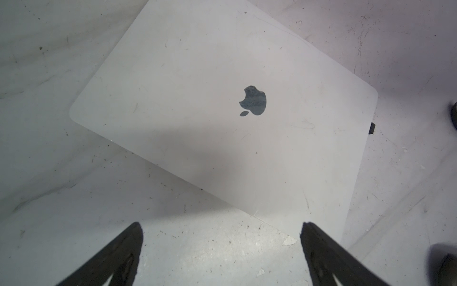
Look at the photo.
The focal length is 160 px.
[request] how far left-right is the laptop at (222, 136) relative to the hand
(Unit: millimeters)
[reply] From here, 2 mm left.
[request] Forward gap along the tool axis between gripper tips and the laptop at (222, 136)? (Unit: millimeters)
[reply] Something like 91 mm.
